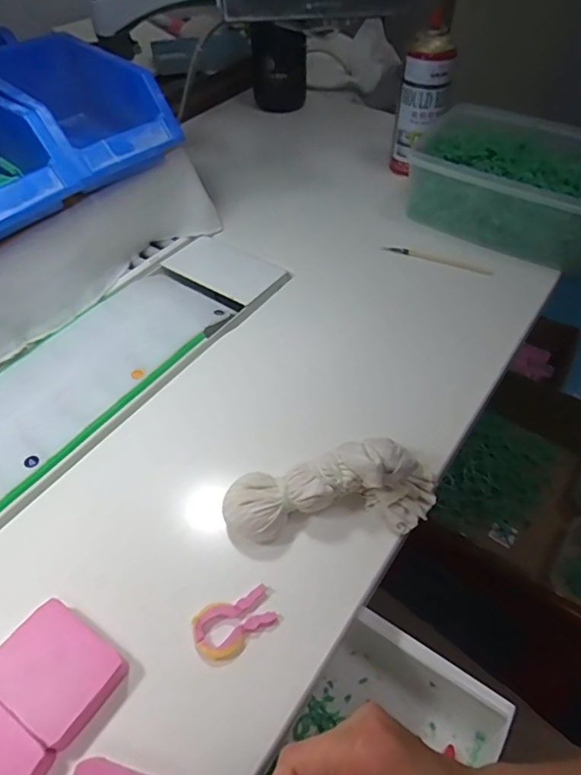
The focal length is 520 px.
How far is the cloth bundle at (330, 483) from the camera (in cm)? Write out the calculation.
Edge pixels: (223, 499), (434, 484)
Real size: about 16.1 cm
Size in the image = sqrt((434 - 223)^2 + (499 - 484)^2) = 212 px
Depth = focal length * real size / size in the image = 520 * 16.1 / 212 = 39.5 cm
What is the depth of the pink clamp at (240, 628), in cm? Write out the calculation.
Edge pixels: (195, 646), (277, 614)
Real size: about 5.9 cm
Size in the image = sqrt((277 - 195)^2 + (646 - 614)^2) = 88 px
Depth = focal length * real size / size in the image = 520 * 5.9 / 88 = 34.9 cm
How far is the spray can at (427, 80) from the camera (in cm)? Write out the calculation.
Edge pixels: (440, 6), (405, 176)
Real size: about 22.6 cm
Size in the image = sqrt((440 - 405)^2 + (176 - 6)^2) = 174 px
Depth = focal length * real size / size in the image = 520 * 22.6 / 174 = 67.5 cm
